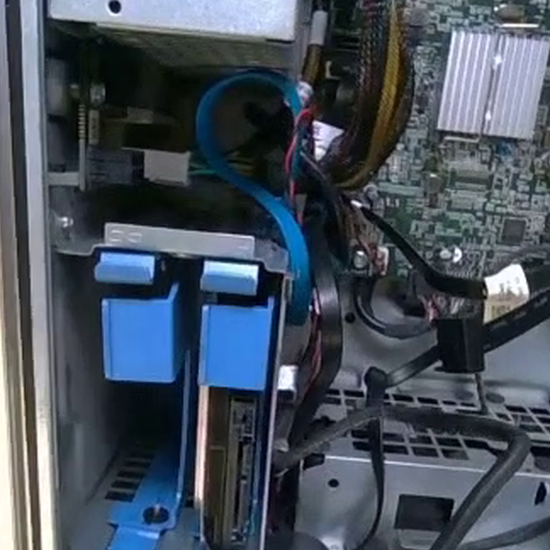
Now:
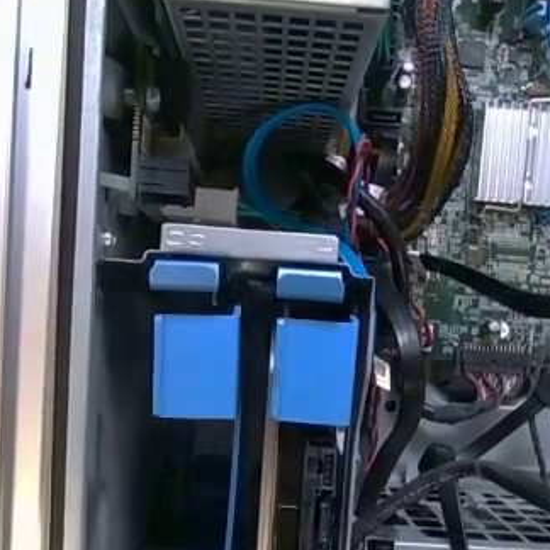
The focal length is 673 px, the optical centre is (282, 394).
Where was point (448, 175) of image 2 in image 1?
[391, 131]
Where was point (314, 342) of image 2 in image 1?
[234, 324]
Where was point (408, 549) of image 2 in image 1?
[337, 461]
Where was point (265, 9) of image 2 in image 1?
[185, 35]
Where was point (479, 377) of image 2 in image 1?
[429, 299]
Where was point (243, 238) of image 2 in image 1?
[174, 236]
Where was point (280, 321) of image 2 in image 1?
[205, 308]
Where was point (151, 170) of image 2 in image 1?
[99, 162]
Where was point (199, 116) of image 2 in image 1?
[153, 73]
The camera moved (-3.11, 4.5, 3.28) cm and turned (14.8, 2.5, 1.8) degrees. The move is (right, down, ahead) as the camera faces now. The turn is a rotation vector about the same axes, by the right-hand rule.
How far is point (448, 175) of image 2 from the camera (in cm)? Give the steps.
In image 1: (391, 131)
Lens distortion: small
Without the rotation = (391, 131) rotated by (-14.8, -2.5, -1.8) degrees = (350, 315)
Parallax in y = 315 − 175 = 140 px
Pixels from centre = 315 − 394 = -79 px
Depth = (focal length × move down − pixels from centre × move ahead) ÷ parallax = (673 × 4.5 − (-79) × 3.28) ÷ 140 = (3028.5 − (-259.12)) ÷ 140 = 3287.62 ÷ 140 = 23.5 cm
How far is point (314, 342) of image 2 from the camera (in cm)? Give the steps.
In image 1: (234, 324)
Lens distortion: small
Without the rotation = (234, 324) rotated by (-14.8, -2.5, -1.8) degrees = (204, 501)
Parallax in y = 501 − 342 = 159 px
Pixels from centre = 501 − 394 = 107 px
Depth = (focal length × move down − pixels from centre × move ahead) ÷ parallax = (673 × 4.5 − 107 × 3.28) ÷ 159 = (3028.5 − 350.96) ÷ 159 = 2677.54 ÷ 159 = 16.8 cm
